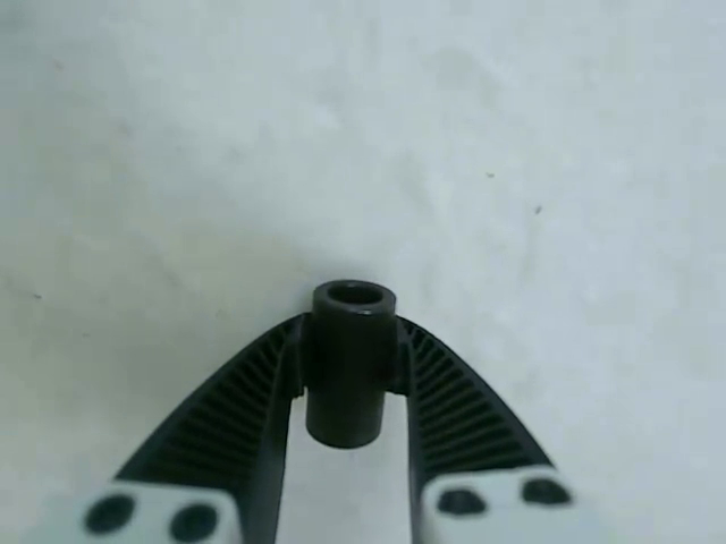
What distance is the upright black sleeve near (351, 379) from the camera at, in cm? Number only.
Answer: 11.7
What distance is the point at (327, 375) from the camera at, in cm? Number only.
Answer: 11.9
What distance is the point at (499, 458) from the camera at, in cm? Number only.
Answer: 8.6
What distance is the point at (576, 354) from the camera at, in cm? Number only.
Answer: 13.4
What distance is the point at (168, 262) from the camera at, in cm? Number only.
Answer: 12.6
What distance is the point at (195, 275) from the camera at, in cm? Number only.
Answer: 12.7
